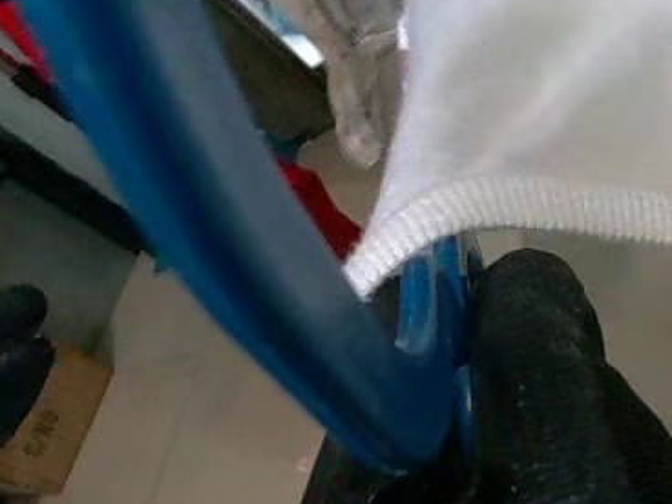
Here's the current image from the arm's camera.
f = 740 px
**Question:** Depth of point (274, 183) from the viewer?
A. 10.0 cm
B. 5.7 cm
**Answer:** B

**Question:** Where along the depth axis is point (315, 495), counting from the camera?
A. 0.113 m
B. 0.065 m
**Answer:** B

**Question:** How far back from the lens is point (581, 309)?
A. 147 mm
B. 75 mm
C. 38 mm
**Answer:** B

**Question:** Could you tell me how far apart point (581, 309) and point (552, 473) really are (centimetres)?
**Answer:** 2.4 cm.

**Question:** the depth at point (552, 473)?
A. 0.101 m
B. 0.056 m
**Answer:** B

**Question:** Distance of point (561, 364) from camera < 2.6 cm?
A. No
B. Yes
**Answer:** A

